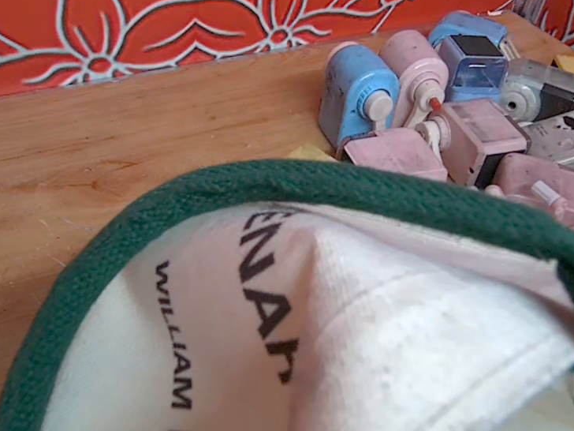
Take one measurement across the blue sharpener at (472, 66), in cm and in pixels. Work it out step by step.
Actual size ≈ 5.7 cm
Edges: (447, 67), (506, 66)
Size in the image = sqrt((506 - 447)^2 + (67 - 66)^2) = 59 px
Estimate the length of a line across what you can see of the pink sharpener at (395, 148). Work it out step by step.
Actual size ≈ 7.4 cm
Edges: (349, 140), (438, 157)
Size in the image = sqrt((438 - 349)^2 + (157 - 140)^2) = 91 px
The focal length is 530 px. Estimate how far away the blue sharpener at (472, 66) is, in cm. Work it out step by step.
Depth = focal length * actual size / size in the image = 530 * 5.7 / 59 = 51.2 cm
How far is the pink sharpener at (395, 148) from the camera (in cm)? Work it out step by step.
Depth = focal length * actual size / size in the image = 530 * 7.4 / 91 = 43.1 cm
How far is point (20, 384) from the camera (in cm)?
12.7
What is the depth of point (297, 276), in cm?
11.1
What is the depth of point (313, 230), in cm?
11.5
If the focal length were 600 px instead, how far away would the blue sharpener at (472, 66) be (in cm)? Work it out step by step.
Depth = focal length * actual size / size in the image = 600 * 5.7 / 59 = 58.0 cm
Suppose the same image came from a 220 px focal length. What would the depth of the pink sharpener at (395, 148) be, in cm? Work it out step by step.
Depth = focal length * actual size / size in the image = 220 * 7.4 / 91 = 17.9 cm
